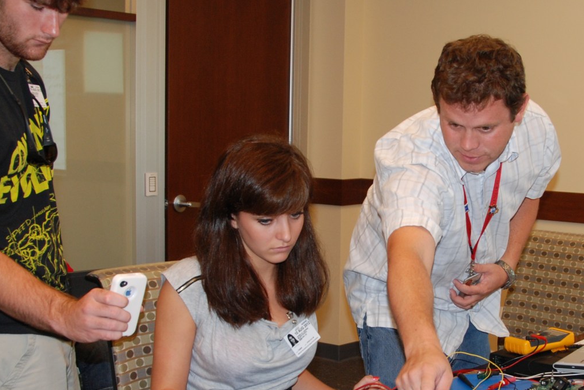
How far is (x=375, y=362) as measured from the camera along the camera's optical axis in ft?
7.13

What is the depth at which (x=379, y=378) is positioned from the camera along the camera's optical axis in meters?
2.12

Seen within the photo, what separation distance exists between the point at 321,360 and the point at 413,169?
326cm

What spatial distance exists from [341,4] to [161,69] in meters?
1.32

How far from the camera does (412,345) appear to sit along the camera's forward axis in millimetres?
1529

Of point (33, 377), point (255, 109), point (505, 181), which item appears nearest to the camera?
point (33, 377)

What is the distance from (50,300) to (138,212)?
270cm

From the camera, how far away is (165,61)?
4.35 metres

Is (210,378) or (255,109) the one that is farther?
(255,109)

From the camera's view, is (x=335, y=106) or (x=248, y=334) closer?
(x=248, y=334)

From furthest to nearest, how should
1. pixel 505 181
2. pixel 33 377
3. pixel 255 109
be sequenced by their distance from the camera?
1. pixel 255 109
2. pixel 505 181
3. pixel 33 377

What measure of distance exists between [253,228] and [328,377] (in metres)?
2.94

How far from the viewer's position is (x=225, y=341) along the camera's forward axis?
6.03 ft

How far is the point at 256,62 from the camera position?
191 inches

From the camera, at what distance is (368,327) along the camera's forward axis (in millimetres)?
2194

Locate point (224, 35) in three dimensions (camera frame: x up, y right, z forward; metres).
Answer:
(0.86, -0.35, 4.65)

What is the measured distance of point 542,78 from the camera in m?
4.37

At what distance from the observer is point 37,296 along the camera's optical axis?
161cm

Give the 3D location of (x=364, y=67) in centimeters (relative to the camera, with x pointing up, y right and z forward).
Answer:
(78, 45, 519)

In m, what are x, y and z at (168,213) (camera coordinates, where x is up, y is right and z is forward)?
(-0.10, -0.63, 4.41)

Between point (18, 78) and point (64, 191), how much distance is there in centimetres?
213

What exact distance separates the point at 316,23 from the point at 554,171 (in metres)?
2.92

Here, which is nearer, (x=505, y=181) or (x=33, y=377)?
(x=33, y=377)
